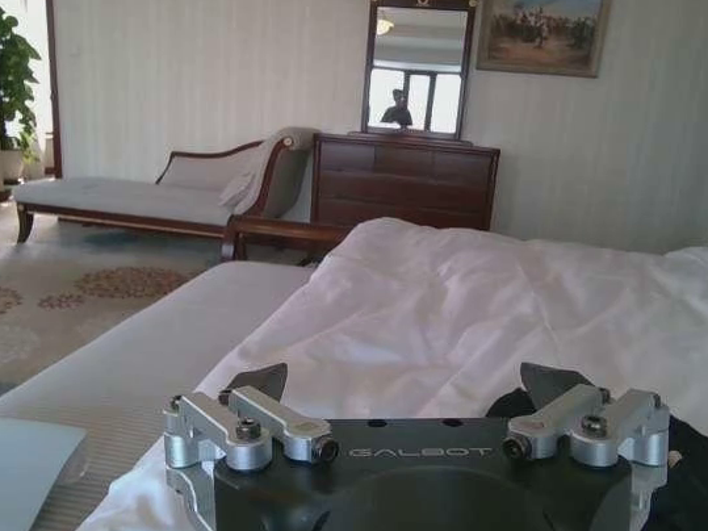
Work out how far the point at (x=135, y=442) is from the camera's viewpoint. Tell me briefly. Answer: Somewhere near 0.80 meters.
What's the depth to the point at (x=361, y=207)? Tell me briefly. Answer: It's 3.26 meters away.
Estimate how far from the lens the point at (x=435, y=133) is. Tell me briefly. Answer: 3.50 meters.
